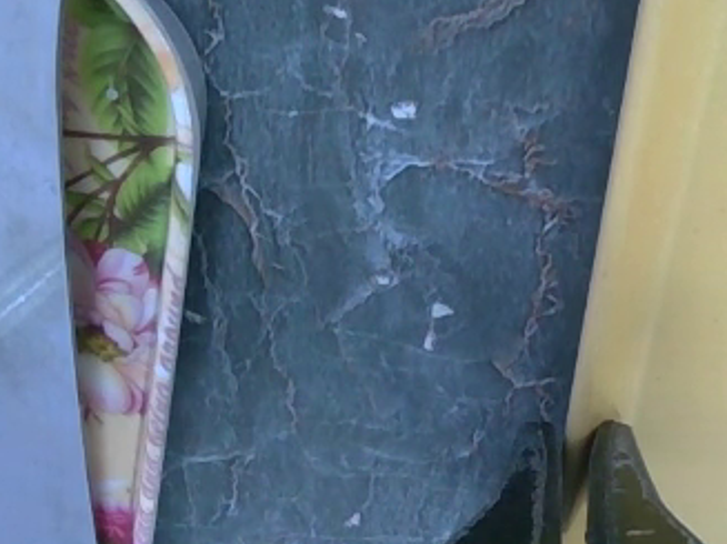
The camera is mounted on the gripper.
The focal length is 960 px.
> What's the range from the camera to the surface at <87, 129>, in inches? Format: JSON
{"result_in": 6.2}
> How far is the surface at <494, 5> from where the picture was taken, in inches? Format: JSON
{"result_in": 5.1}
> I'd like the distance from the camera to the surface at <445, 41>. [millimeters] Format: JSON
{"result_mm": 134}
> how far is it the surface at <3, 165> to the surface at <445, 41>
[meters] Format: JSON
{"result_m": 0.065}
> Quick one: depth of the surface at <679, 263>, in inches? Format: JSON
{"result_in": 5.1}
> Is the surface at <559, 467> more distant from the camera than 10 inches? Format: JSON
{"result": false}
